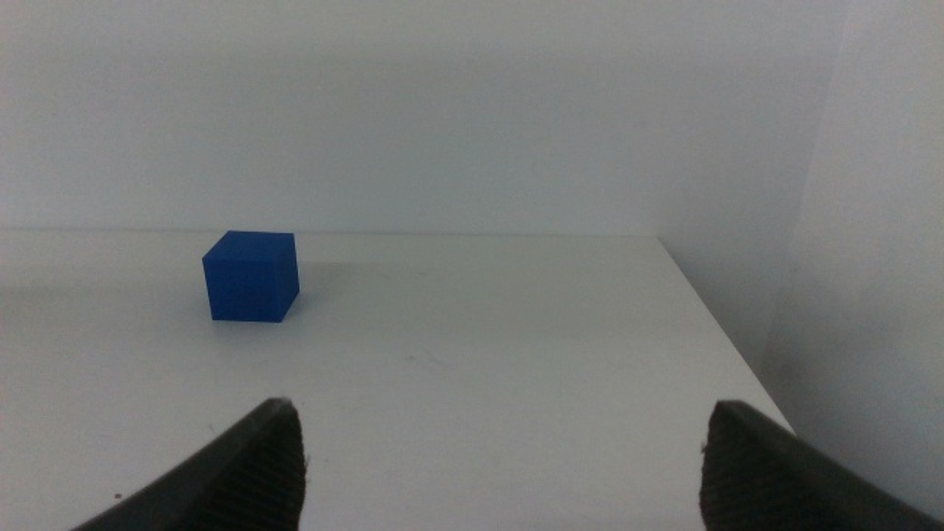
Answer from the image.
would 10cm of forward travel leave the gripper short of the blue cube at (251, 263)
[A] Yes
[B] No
[A] Yes
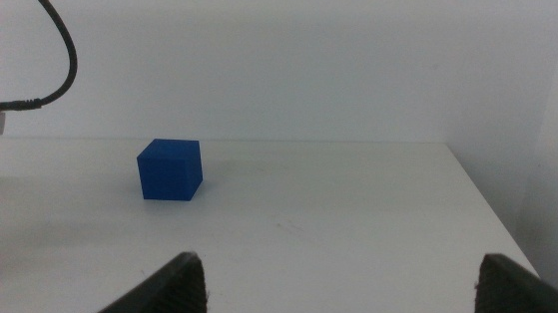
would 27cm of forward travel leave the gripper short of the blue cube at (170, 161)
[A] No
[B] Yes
[B] Yes
